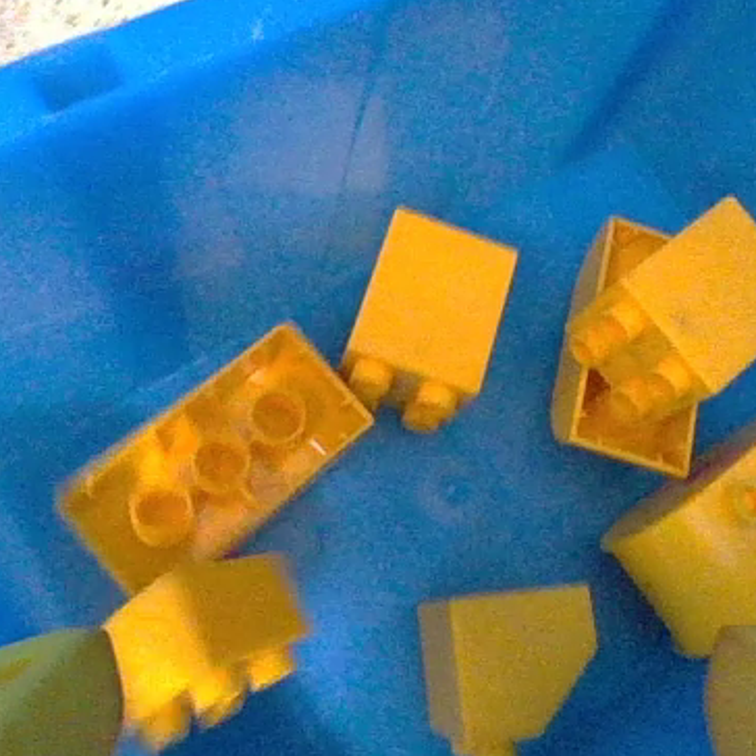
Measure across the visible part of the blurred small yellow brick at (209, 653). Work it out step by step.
Physical size ≈ 2.7 cm
Edges: (170, 570), (235, 707)
Size in the image = √((235 - 170)² + (707 - 570)²) = 152 px
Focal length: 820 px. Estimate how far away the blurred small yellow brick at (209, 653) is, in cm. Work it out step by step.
Depth = focal length × physical size / size in the image = 820 × 2.7 / 152 = 14.6 cm
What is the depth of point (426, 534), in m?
0.205
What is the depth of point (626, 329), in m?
0.178
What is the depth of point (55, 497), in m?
0.179
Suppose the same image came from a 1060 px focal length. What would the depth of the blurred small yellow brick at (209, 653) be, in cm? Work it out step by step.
Depth = focal length × physical size / size in the image = 1060 × 2.7 / 152 = 18.8 cm
